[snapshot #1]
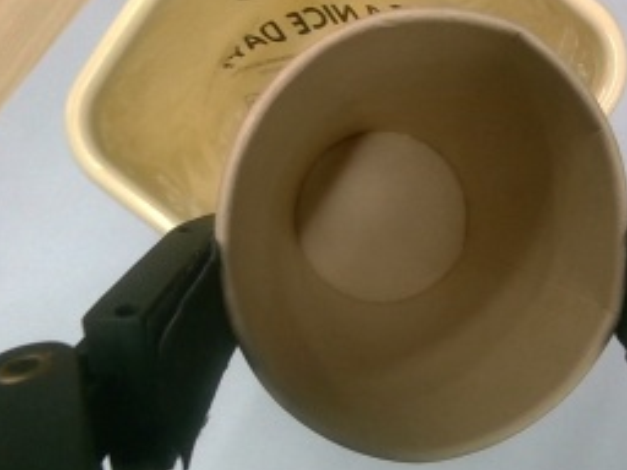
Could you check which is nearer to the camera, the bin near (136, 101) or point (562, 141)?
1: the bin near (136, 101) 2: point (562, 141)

2

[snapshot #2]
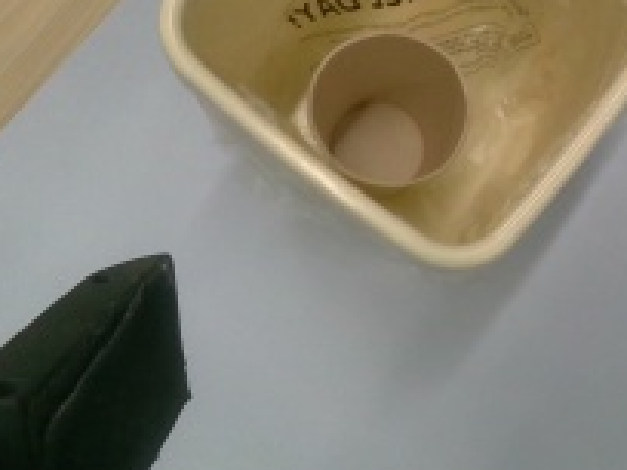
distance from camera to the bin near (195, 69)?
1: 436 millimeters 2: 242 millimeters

2

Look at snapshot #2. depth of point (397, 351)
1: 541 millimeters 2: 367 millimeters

2

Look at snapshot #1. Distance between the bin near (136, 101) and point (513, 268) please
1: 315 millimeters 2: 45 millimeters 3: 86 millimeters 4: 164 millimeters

4

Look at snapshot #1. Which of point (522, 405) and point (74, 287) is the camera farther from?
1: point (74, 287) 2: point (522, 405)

1

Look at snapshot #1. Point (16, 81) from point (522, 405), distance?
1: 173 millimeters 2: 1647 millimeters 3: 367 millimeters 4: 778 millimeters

3

